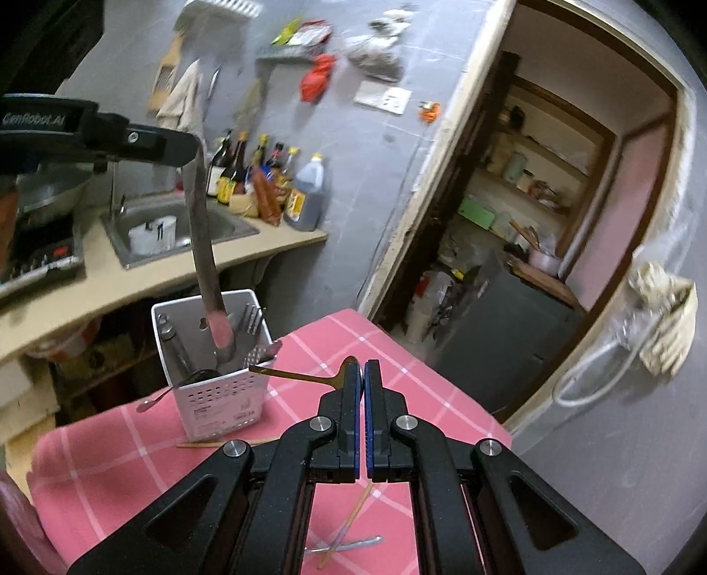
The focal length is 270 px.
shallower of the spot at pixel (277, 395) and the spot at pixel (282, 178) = spot at pixel (277, 395)
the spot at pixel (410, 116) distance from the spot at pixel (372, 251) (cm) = 45.3
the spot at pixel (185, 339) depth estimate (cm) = 25.5
